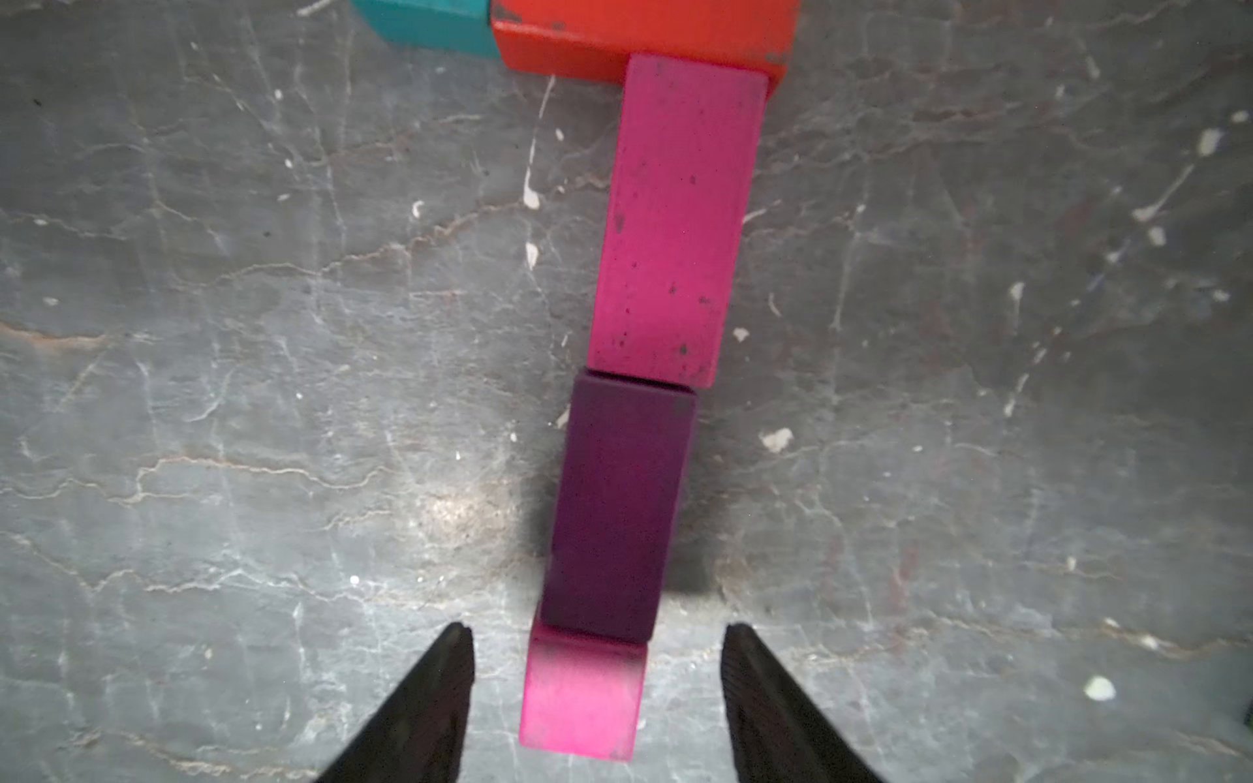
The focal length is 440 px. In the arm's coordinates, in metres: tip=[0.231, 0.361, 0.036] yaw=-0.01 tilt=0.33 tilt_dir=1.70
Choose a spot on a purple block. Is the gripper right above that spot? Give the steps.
Purple block: pixel (621, 515)
Going straight down, the gripper lands at: (608, 610)
Error right in the image ≈ 0.003 m
Error up in the image ≈ 0.023 m
Image right, in the arm's axes = (cos(yaw), sin(yaw)) = (cos(-0.01), sin(-0.01)) = (1.000, -0.010)
Image up, in the arm's axes = (-sin(yaw), cos(yaw)) = (0.010, 1.000)
Move = error right · image right + error up · image up = 0.003 · (1.000, -0.010) + 0.023 · (0.010, 1.000) = (0.003, 0.023) m
Target = tip + move = (0.231, 0.361) + (0.003, 0.023) = (0.234, 0.384) m
Length of the move = √(0.003² + 0.023²) = 0.023 m
Lined up (within 0.02 m)? 0.023 ≥ 0.02, so no
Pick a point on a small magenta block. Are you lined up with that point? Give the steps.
Small magenta block: pixel (585, 698)
Going straight down, the gripper lands at: (608, 610)
Error right in the image ≈ -0.006 m
Error up in the image ≈ -0.021 m
Image right, in the arm's axes = (cos(yaw), sin(yaw)) = (cos(-0.01), sin(-0.01)) = (1.000, -0.010)
Image up, in the arm's axes = (-sin(yaw), cos(yaw)) = (0.010, 1.000)
Move = error right · image right + error up · image up = -0.006 · (1.000, -0.010) + (-0.021) · (0.010, 1.000) = (-0.006, -0.021) m
Target = tip + move = (0.231, 0.361) + (-0.006, -0.021) = (0.225, 0.340) m
Length of the move = √((-0.006)² + (-0.021)²) = 0.022 m
Lined up (within 0.02 m)? 0.022 ≥ 0.02, so no
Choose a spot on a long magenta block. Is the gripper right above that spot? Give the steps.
Long magenta block: pixel (677, 217)
Going straight down, the gripper lands at: (608, 610)
Error right in the image ≈ 0.013 m
Error up in the image ≈ 0.085 m
Image right, in the arm's axes = (cos(yaw), sin(yaw)) = (cos(-0.01), sin(-0.01)) = (1.000, -0.010)
Image up, in the arm's axes = (-sin(yaw), cos(yaw)) = (0.010, 1.000)
Move = error right · image right + error up · image up = 0.013 · (1.000, -0.010) + 0.085 · (0.010, 1.000) = (0.014, 0.085) m
Target = tip + move = (0.231, 0.361) + (0.014, 0.085) = (0.245, 0.446) m
Length of the move = √(0.014² + 0.085²) = 0.086 m
Lined up (within 0.02 m)? 0.086 ≥ 0.02, so no
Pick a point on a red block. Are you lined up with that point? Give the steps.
Red block: pixel (644, 34)
Going straight down, the gripper lands at: (608, 610)
Error right in the image ≈ 0.006 m
Error up in the image ≈ 0.116 m
Image right, in the arm's axes = (cos(yaw), sin(yaw)) = (cos(-0.01), sin(-0.01)) = (1.000, -0.010)
Image up, in the arm's axes = (-sin(yaw), cos(yaw)) = (0.010, 1.000)
Move = error right · image right + error up · image up = 0.006 · (1.000, -0.010) + 0.116 · (0.010, 1.000) = (0.007, 0.116) m
Target = tip + move = (0.231, 0.361) + (0.007, 0.116) = (0.238, 0.477) m
Length of the move = √(0.007² + 0.116²) = 0.116 m
Lined up (within 0.02 m)? 0.116 ≥ 0.02, so no
